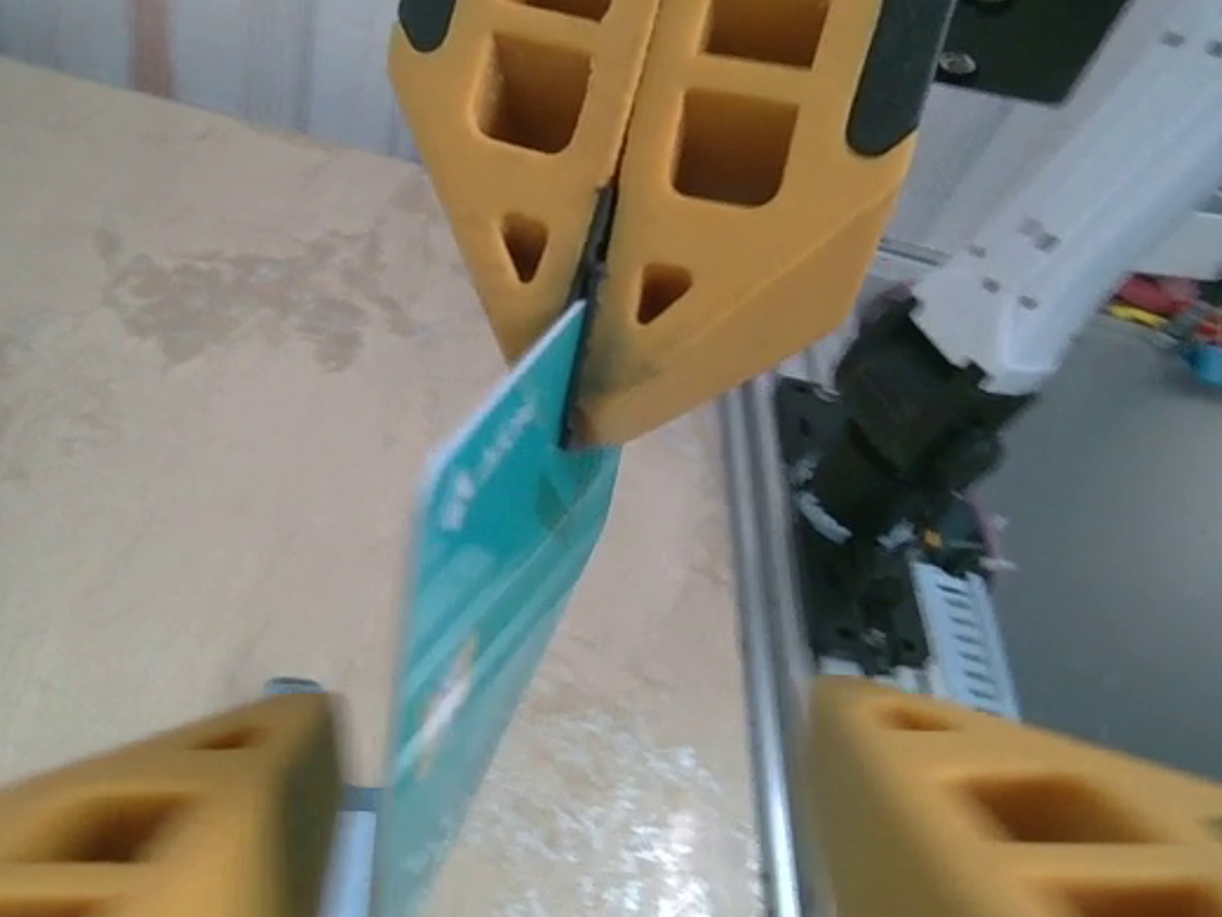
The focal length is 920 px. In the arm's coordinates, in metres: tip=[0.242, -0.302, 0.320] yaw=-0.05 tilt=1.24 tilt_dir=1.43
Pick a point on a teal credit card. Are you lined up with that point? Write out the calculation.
Teal credit card: at (506, 631)
Spot straight below the gripper: below the picture
Offset right in the picture ~ -0.007 m
Offset up in the picture ~ 0.006 m
Picture right, in the arm's axes = (cos(yaw), sin(yaw)) = (cos(-0.05), sin(-0.05)) = (0.999, -0.050)
Picture up, in the arm's axes = (-sin(yaw), cos(yaw)) = (0.050, 0.999)
Move = offset right * picture right + offset up * picture up = -0.007 * (0.999, -0.050) + 0.006 * (0.050, 0.999) = (-0.007, 0.006) m
Target = tip + move = (0.242, -0.302) + (-0.007, 0.006) = (0.235, -0.296) m
Distance to move = sqrt((-0.007)**2 + 0.006**2) = 0.009 m
Lined up (within 0.02 m)? 0.009 < 0.02, so yes
